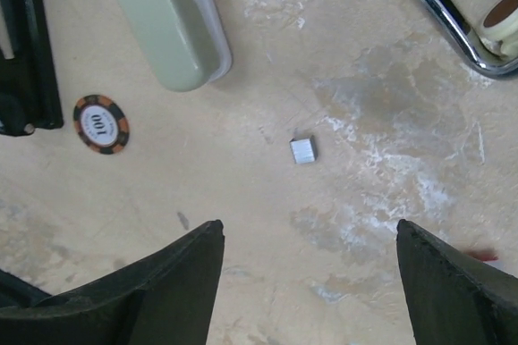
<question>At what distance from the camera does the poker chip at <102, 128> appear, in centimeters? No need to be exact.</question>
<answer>25cm or so.</answer>
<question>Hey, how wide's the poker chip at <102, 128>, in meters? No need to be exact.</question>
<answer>Best guess: 0.04m.</answer>
